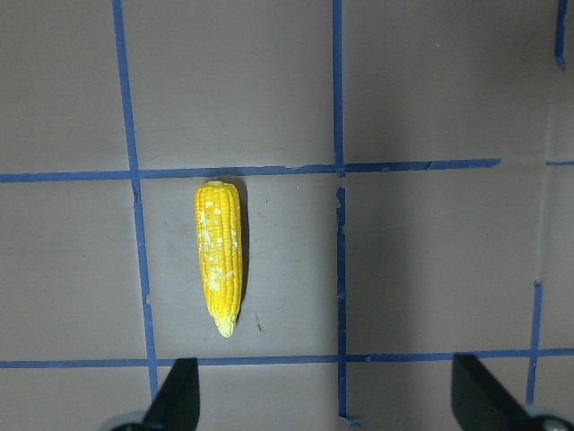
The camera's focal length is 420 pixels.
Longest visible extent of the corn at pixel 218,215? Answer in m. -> It comes to about 0.179 m.
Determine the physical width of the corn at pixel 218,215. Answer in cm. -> The corn at pixel 218,215: about 4.6 cm.
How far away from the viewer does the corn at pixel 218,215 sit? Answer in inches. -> Roughly 17.2 in from the viewpoint.
